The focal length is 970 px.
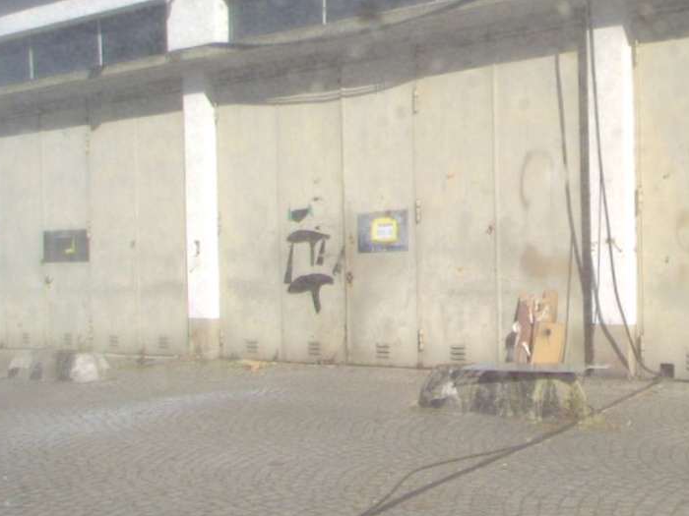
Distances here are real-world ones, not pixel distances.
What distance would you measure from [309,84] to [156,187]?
3085 millimetres

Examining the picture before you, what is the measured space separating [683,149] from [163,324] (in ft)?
25.7

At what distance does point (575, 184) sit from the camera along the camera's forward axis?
9.88 meters

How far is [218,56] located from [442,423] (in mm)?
7065

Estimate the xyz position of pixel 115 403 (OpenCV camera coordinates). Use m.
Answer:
(-2.14, 1.33, 9.61)

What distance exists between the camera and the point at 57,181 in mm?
15551

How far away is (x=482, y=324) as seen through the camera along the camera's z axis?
34.8 feet

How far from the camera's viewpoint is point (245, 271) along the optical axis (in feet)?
42.6

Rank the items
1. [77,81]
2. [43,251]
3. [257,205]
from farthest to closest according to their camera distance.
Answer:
[43,251]
[77,81]
[257,205]

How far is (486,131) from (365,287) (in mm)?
2415

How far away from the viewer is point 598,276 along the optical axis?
9.56 m

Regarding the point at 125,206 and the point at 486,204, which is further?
the point at 125,206

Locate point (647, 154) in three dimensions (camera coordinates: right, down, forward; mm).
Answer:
(3024, -998, 9353)

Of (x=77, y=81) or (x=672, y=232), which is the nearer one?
(x=672, y=232)

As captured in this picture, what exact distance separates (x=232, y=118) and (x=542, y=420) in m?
7.12

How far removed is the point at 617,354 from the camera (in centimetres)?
943

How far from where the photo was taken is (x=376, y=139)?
37.9 feet

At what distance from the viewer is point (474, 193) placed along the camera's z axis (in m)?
10.7

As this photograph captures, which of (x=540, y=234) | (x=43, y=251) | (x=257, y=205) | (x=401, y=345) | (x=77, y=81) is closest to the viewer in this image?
(x=540, y=234)

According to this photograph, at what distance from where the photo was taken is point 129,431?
8.01 m

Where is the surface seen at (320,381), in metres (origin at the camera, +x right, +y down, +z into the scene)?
(-0.23, 1.28, 10.49)

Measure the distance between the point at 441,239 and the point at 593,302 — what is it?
79.4 inches

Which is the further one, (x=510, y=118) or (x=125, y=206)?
(x=125, y=206)
